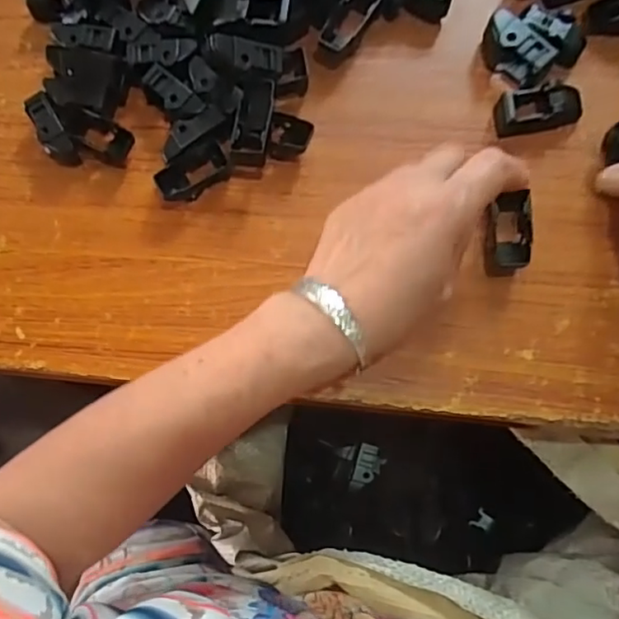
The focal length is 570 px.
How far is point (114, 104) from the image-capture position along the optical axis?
1.421ft

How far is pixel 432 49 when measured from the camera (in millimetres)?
458

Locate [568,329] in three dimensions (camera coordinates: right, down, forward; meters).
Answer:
(0.156, 0.021, 0.401)

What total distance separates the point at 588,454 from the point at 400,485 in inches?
6.40

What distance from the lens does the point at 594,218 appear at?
1.388 ft

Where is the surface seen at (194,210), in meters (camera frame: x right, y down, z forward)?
(-0.085, -0.064, 0.418)

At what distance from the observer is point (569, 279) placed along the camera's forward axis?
0.411m

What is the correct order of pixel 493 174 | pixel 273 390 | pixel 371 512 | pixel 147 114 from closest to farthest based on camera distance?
pixel 273 390
pixel 493 174
pixel 147 114
pixel 371 512

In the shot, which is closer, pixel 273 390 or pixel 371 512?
pixel 273 390

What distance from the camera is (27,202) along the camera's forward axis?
41.6 centimetres

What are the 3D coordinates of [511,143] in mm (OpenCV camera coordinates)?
(123, -98, 439)

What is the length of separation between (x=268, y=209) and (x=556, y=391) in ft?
0.727

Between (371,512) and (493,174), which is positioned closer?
(493,174)

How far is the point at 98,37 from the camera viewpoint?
1.403 feet

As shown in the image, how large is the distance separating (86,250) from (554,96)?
0.317 meters

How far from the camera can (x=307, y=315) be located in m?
0.315

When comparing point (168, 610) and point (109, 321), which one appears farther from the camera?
point (109, 321)

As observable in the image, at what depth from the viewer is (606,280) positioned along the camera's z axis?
410 mm

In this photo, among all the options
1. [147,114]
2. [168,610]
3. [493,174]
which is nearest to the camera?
[168,610]

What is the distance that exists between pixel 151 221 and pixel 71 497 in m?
0.214

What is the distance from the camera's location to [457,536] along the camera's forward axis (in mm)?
541

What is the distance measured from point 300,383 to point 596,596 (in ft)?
1.002

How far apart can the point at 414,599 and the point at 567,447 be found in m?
0.156
